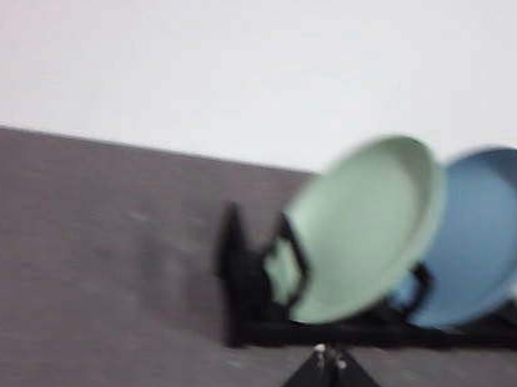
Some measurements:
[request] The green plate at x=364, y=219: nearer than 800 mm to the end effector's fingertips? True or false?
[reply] true
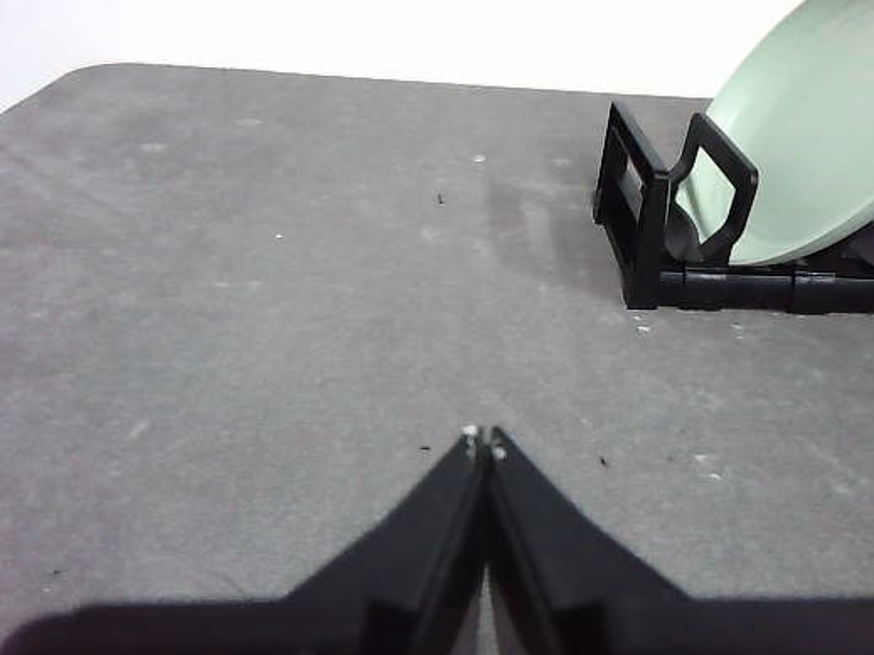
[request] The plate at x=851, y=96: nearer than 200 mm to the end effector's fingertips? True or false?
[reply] false
